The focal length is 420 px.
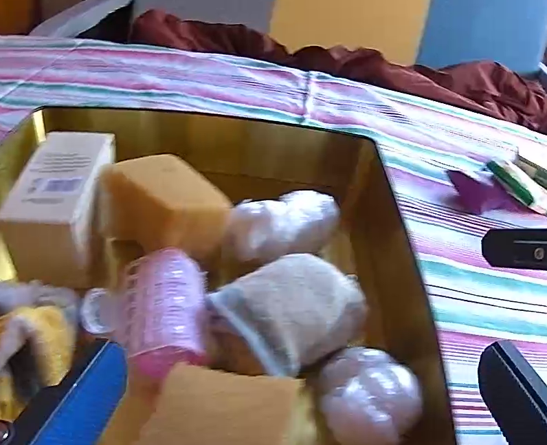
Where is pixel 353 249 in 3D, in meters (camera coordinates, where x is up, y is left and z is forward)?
(-0.019, -0.056, 0.292)

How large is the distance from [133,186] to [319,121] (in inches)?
9.98

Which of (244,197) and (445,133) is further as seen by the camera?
(445,133)

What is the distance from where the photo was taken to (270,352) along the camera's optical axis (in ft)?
0.594

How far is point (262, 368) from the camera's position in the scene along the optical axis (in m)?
0.178

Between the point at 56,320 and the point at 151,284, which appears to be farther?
the point at 151,284

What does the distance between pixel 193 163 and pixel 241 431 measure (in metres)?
0.227

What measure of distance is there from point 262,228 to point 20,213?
140 millimetres

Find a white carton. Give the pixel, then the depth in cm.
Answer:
(58, 191), 21.9 cm

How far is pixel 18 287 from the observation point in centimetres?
15.7

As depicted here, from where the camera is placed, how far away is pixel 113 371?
4.05 inches

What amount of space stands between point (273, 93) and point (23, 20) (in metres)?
1.196

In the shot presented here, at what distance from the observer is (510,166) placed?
1.109 feet

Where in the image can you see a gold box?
[392,258]

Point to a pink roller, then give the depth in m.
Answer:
[164,311], 0.189 m

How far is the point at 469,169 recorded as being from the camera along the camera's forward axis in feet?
1.359

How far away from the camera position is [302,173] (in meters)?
0.331

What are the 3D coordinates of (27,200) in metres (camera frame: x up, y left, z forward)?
(0.012, 0.140, 0.210)

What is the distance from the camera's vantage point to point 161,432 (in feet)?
0.455

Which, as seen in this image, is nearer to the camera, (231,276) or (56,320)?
(56,320)
